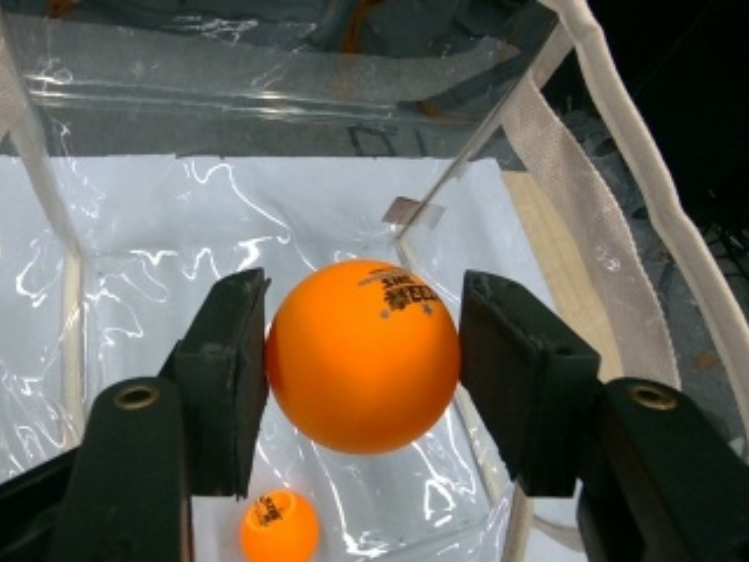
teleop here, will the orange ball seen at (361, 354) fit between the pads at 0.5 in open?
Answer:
no
